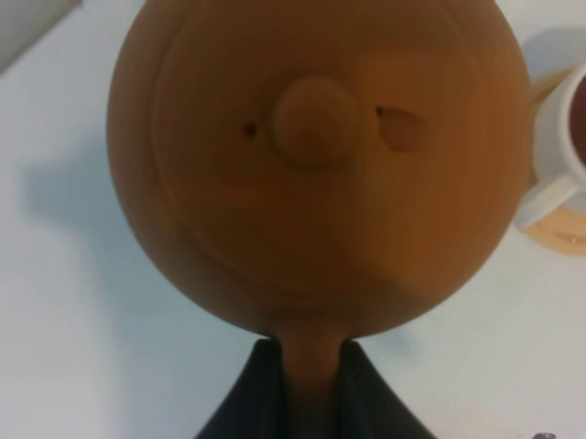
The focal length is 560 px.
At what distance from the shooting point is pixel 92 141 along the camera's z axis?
0.242m

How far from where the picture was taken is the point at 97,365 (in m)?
0.237

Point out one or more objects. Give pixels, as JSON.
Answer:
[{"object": "teapot", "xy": [316, 155]}]

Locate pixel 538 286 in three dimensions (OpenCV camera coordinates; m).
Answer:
(0.097, 0.028, 0.221)

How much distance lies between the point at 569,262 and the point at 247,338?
0.132 meters

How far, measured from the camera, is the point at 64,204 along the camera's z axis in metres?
0.242

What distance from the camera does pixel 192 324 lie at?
0.769 feet

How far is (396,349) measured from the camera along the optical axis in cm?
22.6

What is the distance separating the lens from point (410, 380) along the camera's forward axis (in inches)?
8.83

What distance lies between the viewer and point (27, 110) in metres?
0.244

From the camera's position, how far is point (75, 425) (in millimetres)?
236

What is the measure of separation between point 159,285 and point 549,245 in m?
0.159

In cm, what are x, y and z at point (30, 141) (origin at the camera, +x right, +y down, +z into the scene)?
(-11.3, -3.3, 24.4)

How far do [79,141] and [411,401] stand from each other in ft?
0.579

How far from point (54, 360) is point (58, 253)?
45 millimetres
